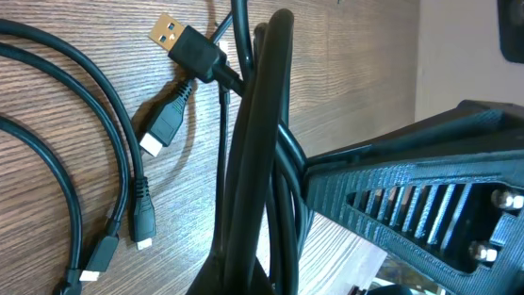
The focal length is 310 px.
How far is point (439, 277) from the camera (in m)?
0.115
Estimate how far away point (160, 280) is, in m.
0.208
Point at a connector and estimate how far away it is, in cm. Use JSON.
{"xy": [142, 221], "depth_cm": 18.3}
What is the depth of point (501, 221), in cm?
10.5
